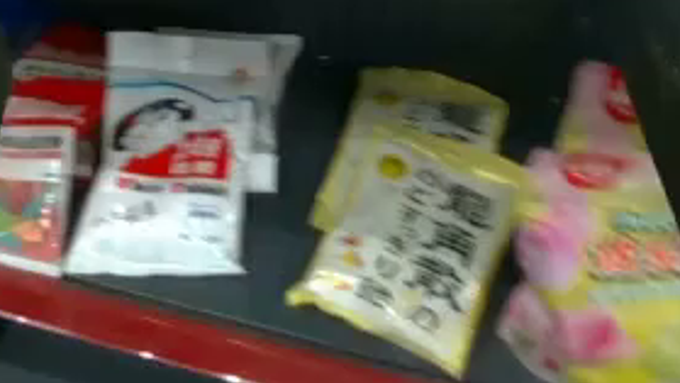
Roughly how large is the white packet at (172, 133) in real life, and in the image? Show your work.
Actual size: about 20.7 cm
Endpoints: (153, 274), (186, 37)
Size in the image = sqrt((186 - 153)^2 + (274 - 37)^2) = 239 px
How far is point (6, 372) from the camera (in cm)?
96.4
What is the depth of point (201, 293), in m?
0.601
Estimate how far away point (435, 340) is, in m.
0.560
